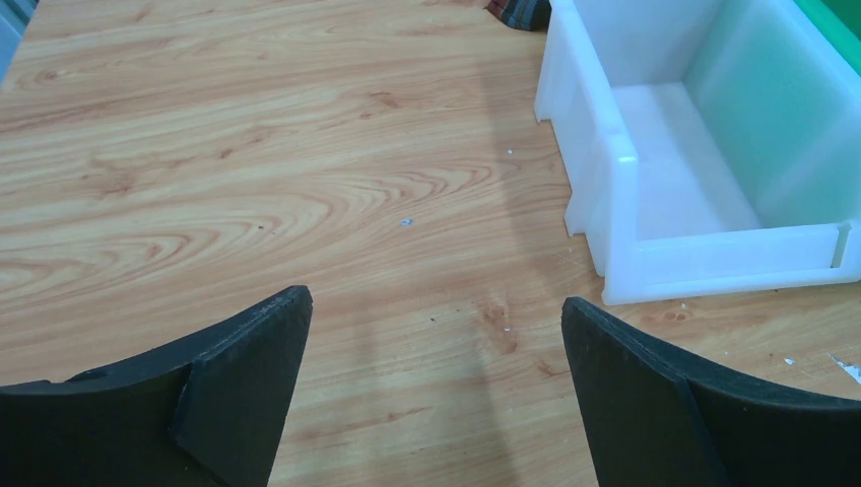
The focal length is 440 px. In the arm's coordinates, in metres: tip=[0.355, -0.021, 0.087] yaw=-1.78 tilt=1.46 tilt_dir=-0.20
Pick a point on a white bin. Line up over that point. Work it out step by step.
White bin: pixel (650, 151)
Where the gripper would land: (447, 371)
Offset right in the picture: about 0.127 m
Offset up in the picture: about 0.138 m
Picture right, in the arm's axes = (cos(yaw), sin(yaw)) = (cos(-1.78), sin(-1.78)) = (-0.208, -0.978)
Picture up, in the arm's axes = (-sin(yaw), cos(yaw)) = (0.978, -0.208)
Move = offset right * picture right + offset up * picture up = 0.127 * (-0.208, -0.978) + 0.138 * (0.978, -0.208) = (0.109, -0.153) m
Goal = tip + move = (0.355, -0.021) + (0.109, -0.153) = (0.464, -0.174) m
Length of the move = sqrt(0.109^2 + (-0.153)^2) = 0.188 m
Lined up to begin with (within 0.02 m)? 0.188 >= 0.02, so no
